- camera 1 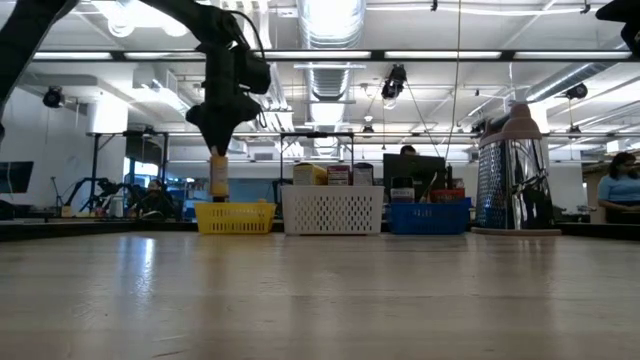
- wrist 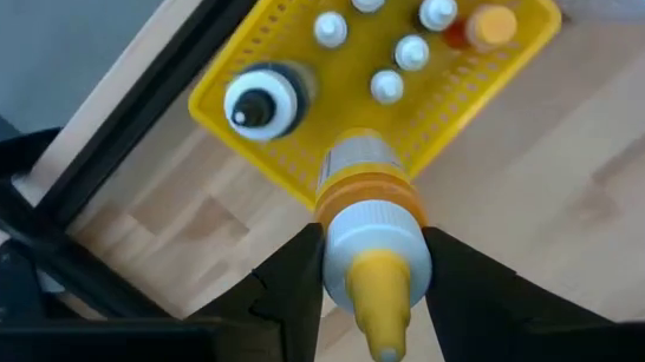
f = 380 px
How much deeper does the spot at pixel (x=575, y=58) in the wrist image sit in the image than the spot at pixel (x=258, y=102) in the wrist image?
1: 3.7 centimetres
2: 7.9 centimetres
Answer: 2: 7.9 centimetres
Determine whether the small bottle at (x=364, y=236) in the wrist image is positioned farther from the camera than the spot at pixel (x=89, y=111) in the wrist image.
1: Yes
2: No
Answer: 2: No
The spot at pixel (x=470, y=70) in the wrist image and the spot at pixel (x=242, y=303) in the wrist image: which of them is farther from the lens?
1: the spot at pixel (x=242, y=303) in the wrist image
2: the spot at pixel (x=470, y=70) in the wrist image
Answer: 2: the spot at pixel (x=470, y=70) in the wrist image
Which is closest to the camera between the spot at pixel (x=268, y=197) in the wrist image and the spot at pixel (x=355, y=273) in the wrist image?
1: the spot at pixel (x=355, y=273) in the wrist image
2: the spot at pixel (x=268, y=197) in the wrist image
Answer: 1: the spot at pixel (x=355, y=273) in the wrist image
